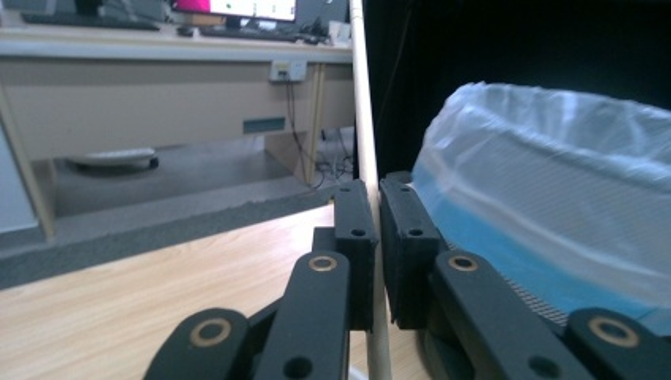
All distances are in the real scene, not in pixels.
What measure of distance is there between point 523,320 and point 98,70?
4.837ft

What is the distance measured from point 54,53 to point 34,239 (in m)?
0.71

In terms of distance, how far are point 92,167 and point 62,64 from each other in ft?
2.88

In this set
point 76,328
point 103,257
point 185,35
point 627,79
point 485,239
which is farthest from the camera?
point 185,35

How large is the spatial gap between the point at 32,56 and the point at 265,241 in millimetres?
1124

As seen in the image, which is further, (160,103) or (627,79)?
(160,103)

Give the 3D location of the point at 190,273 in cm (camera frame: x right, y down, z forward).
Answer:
(-19.0, 10.9, 44.7)

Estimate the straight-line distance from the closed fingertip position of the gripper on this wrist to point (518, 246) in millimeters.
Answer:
148

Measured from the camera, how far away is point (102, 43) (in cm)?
113.5

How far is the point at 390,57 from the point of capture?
145.9 centimetres

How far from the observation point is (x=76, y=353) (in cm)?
33.4

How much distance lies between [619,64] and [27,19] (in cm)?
194.5

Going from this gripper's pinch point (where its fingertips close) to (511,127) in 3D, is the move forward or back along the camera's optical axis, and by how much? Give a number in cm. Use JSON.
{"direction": "forward", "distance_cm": 10.2}

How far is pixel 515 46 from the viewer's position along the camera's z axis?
3.999 feet

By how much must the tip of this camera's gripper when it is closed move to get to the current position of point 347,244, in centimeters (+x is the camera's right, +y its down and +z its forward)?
(-0.7, 0.5, -3.5)

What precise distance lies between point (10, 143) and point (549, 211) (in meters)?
1.54

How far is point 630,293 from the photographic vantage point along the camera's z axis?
183mm

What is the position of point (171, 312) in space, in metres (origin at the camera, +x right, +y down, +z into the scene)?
(-0.188, 0.140, 0.390)

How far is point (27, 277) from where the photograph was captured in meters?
1.16

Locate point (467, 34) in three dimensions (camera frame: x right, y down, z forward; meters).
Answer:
(0.527, -0.624, 1.368)

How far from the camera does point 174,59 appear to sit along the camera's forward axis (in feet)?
4.18

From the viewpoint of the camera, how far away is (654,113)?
1.045 ft

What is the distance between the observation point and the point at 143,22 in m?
1.43

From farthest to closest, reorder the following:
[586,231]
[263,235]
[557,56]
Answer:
[557,56]
[263,235]
[586,231]

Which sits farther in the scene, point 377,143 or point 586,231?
point 377,143

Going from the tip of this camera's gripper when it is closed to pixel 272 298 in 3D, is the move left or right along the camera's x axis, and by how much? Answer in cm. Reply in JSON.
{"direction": "left", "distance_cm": 8.8}

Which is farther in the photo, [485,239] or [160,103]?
[160,103]
